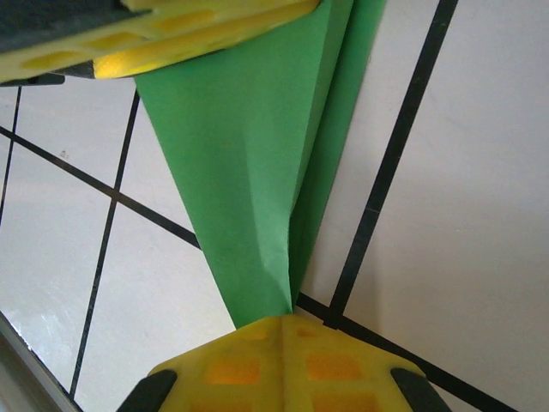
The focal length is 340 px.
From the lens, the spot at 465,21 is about 73 millimetres away.
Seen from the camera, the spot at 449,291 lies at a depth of 75 millimetres.
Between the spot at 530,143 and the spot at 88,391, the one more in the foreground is the spot at 530,143.
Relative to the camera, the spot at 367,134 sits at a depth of 84 millimetres.
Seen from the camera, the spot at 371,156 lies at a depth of 84 millimetres.
